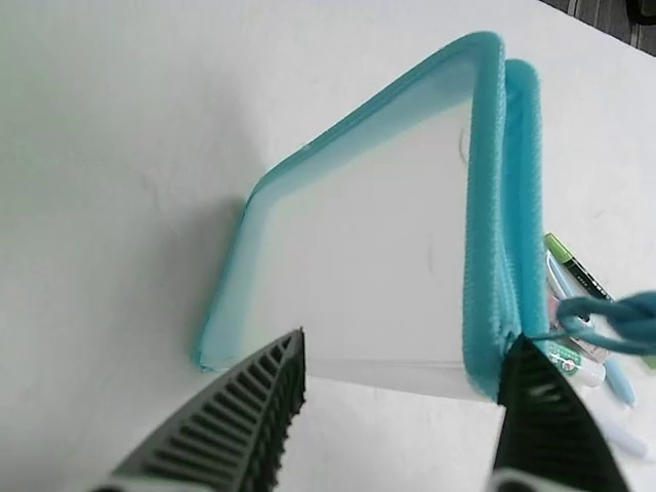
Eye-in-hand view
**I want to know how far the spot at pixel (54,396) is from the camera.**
272 mm

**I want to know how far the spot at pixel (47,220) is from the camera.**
294 mm

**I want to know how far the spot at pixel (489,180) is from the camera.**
136 mm

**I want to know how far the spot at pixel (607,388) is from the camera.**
341 mm

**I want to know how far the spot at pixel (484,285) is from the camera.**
126 mm

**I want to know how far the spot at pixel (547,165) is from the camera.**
383 mm

